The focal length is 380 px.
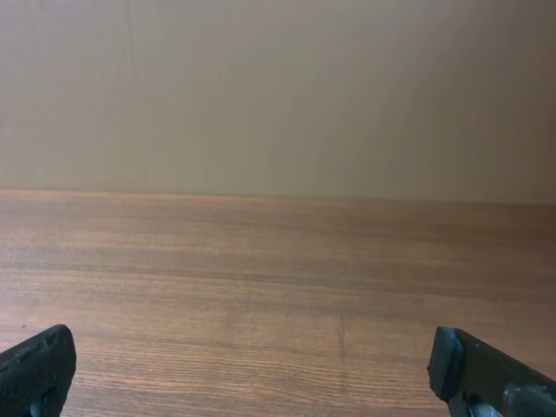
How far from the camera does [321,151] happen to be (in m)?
0.599

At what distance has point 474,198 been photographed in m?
0.628

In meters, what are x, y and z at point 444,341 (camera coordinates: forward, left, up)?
(0.094, -0.041, -0.032)

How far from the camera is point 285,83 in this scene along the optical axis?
55.5 cm

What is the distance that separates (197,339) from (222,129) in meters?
0.347

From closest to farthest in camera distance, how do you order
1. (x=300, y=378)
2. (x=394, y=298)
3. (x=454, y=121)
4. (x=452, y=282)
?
(x=300, y=378) < (x=394, y=298) < (x=452, y=282) < (x=454, y=121)

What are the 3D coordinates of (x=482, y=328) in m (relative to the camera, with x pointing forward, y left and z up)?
(0.368, -0.196, -0.115)

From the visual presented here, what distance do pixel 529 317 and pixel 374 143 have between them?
31.2 cm

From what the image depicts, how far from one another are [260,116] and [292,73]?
0.079 m

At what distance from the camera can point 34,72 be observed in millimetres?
552

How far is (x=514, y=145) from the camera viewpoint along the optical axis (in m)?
0.587

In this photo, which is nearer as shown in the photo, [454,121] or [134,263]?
[134,263]

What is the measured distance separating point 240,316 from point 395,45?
0.422 metres

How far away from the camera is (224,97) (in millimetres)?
565

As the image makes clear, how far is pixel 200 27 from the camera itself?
1.714 ft

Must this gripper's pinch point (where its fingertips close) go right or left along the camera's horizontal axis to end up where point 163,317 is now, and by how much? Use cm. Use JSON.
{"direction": "left", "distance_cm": 10.7}

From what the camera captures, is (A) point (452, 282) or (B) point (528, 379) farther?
(A) point (452, 282)

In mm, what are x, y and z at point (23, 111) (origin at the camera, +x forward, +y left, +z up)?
(578, 408, 155)

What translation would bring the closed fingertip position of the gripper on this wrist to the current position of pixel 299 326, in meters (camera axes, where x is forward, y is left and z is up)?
(0.268, -0.025, -0.078)

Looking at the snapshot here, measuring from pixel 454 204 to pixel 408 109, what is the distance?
0.580 feet

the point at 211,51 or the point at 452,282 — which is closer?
the point at 452,282

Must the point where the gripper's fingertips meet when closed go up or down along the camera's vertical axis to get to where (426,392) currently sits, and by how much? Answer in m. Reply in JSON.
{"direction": "down", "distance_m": 0.110}

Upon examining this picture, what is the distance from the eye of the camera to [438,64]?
54.0 cm

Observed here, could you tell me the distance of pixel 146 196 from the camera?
2.036 feet

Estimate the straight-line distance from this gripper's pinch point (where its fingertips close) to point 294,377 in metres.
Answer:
0.238

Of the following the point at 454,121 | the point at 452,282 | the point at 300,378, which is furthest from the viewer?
the point at 454,121

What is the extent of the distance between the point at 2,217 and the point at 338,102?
21.04 inches
